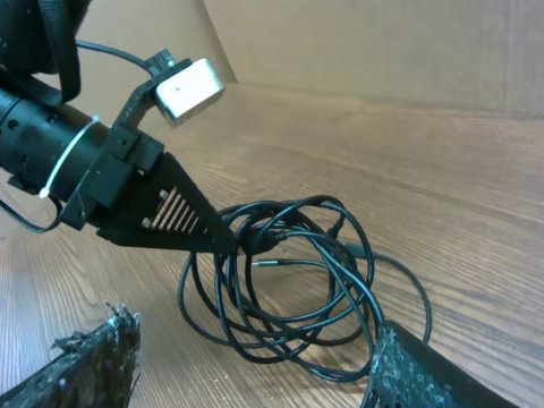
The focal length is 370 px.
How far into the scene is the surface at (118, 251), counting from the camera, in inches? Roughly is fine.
I'd say 23in.
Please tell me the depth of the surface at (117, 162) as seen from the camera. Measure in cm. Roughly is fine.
20cm from the camera.
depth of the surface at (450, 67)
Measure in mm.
It's 497mm away.
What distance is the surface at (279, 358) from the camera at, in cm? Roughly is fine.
Its depth is about 33cm.
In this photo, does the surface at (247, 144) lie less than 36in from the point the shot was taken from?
Yes
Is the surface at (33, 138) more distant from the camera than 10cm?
Yes
